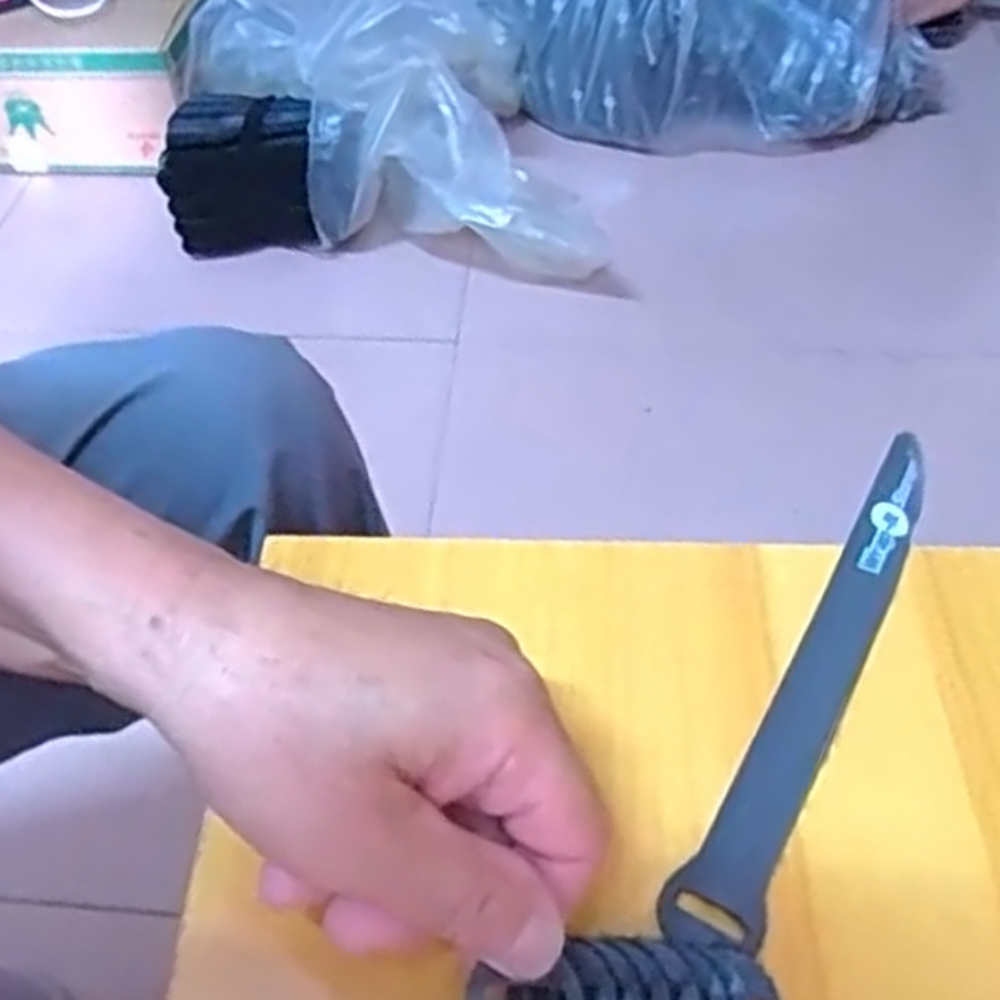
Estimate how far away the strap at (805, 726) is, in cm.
33.3
